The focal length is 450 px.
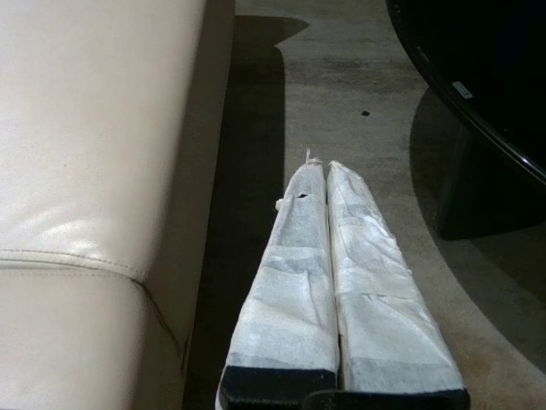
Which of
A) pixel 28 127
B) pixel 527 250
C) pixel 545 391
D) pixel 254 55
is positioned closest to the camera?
pixel 28 127

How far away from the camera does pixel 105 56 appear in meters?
0.47

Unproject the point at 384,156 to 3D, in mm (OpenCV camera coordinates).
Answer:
(244, -106, 984)

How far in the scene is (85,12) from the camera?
514 mm

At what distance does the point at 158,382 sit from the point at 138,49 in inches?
13.22

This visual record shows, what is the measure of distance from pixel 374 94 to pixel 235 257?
1.841 feet

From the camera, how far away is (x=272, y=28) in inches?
50.06

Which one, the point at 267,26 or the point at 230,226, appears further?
the point at 267,26

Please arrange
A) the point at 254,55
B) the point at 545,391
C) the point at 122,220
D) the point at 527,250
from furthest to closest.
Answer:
the point at 254,55, the point at 527,250, the point at 545,391, the point at 122,220

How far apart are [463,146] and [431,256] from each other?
274mm

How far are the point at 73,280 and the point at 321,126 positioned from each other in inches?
30.84

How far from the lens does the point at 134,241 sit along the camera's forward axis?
1.192ft

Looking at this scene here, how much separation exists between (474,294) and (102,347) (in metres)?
0.68

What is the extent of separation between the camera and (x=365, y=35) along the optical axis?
4.106ft

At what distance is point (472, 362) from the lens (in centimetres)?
72.3

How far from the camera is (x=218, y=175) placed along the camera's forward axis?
94.0 cm

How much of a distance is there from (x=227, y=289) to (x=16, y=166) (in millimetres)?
466

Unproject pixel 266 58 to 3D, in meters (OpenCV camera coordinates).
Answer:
(-0.019, -0.389, 1.188)

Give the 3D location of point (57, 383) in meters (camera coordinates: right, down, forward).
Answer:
(-0.139, 0.114, 0.291)

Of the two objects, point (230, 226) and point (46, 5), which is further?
point (230, 226)

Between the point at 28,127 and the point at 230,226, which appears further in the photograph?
the point at 230,226

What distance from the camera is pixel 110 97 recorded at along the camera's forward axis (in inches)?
17.29

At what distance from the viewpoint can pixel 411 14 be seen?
53.4cm
